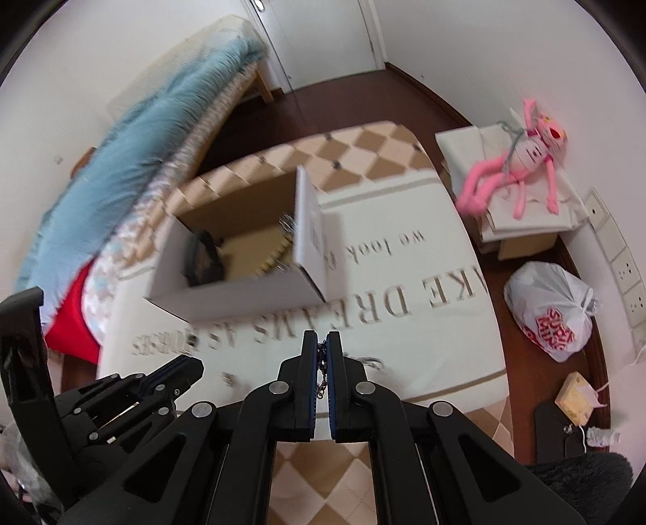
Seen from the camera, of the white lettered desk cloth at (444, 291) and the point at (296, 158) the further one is the point at (296, 158).
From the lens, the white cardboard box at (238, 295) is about 0.209 m away.
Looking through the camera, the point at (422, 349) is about 0.189 m away.
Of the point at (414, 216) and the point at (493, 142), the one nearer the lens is the point at (414, 216).
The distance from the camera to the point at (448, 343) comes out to 0.184 m.
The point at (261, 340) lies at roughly 0.235 m from the camera.
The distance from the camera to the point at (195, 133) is 0.683 m.
